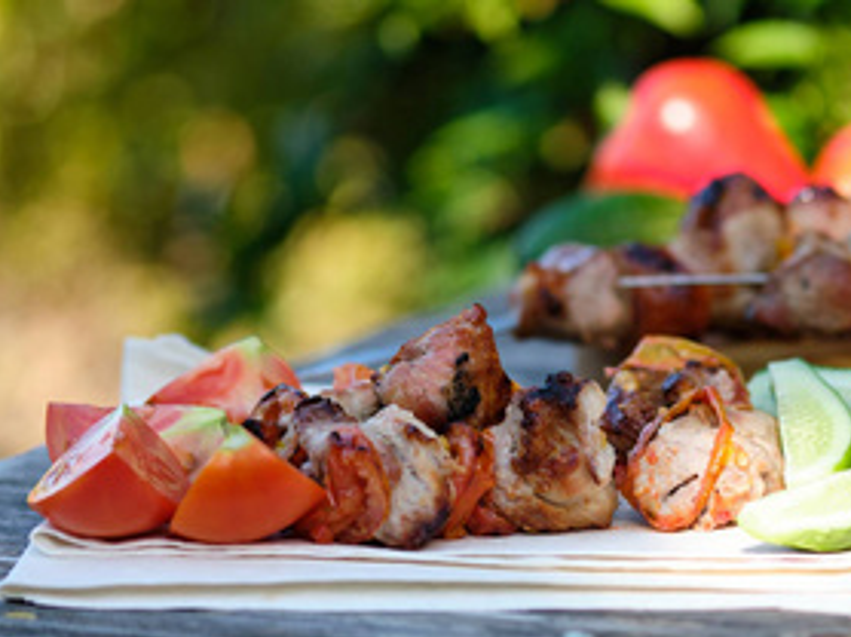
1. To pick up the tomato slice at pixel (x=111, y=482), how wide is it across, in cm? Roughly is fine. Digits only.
4
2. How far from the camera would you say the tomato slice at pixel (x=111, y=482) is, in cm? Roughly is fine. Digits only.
73
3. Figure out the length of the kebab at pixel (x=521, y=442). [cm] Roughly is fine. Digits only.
17
